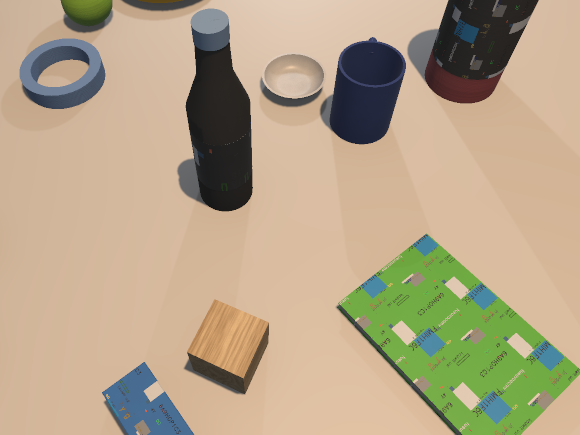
- How far is the bowl seen at (294, 76) located from the book seen at (459, 346)?
- about 384 mm
- Please estimate how far the block seen at (229, 346) lies from the point at (360, 310).
- about 138 mm
- Depth reading at the point at (206, 236)?
- about 586 mm
- Is the bowl seen at (294, 76) nearer the camera than the book seen at (459, 346), or is it the reverse?
- the book
